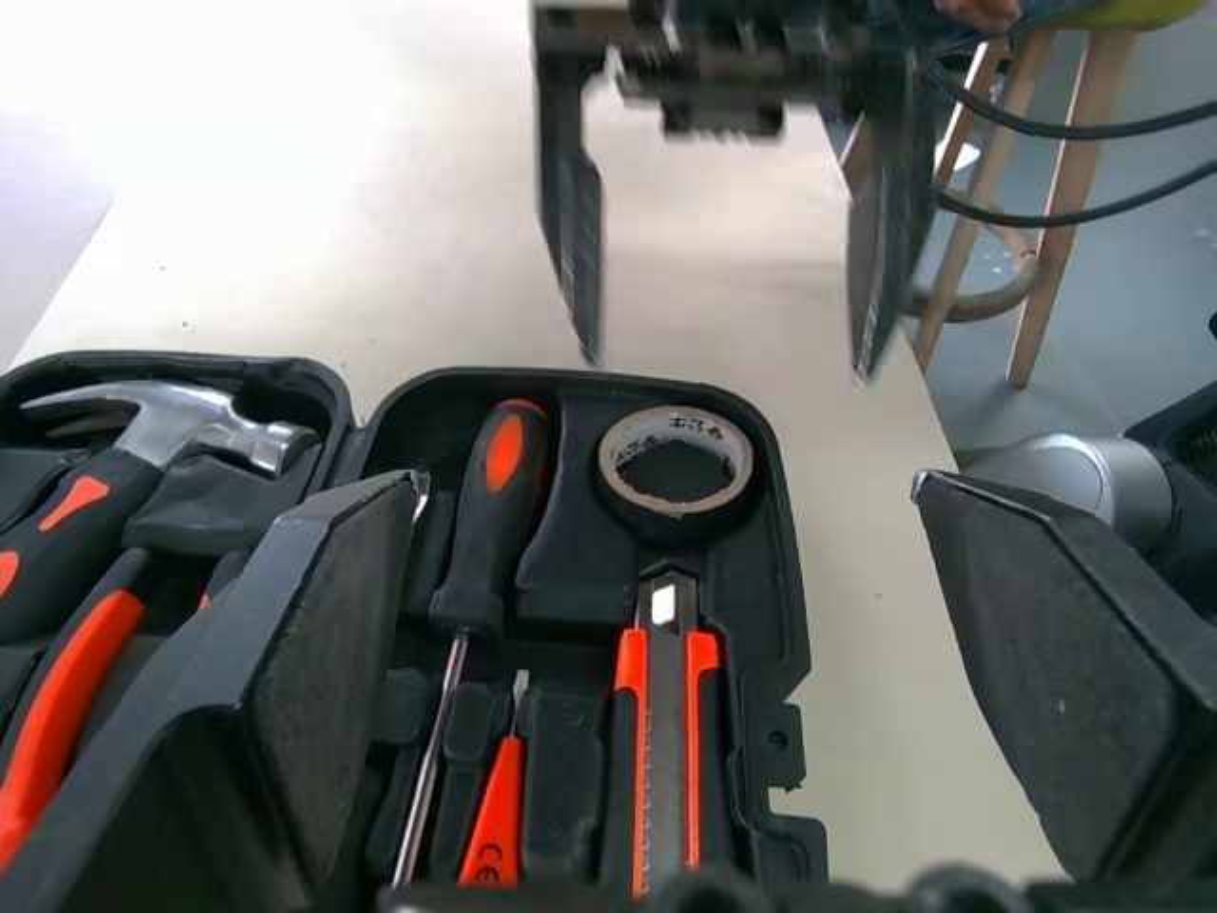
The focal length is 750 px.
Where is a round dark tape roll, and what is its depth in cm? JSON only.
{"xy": [670, 522], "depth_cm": 22.6}
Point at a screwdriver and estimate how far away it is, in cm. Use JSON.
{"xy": [501, 489], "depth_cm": 23.3}
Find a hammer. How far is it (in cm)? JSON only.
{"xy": [57, 552], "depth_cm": 21.7}
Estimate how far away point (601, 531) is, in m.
0.226
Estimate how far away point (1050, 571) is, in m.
0.074
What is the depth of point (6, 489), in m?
0.231
